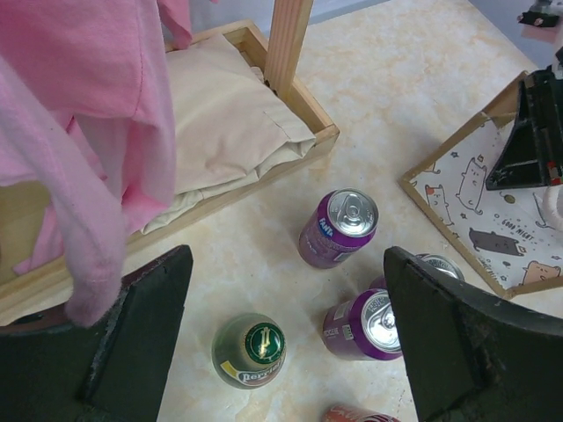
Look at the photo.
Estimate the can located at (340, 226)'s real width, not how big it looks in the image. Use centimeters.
6.0 centimeters
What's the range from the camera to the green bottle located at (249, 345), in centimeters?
21.1 centimeters
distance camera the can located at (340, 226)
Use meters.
0.338 meters
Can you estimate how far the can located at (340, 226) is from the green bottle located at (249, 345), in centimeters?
16.3 centimeters
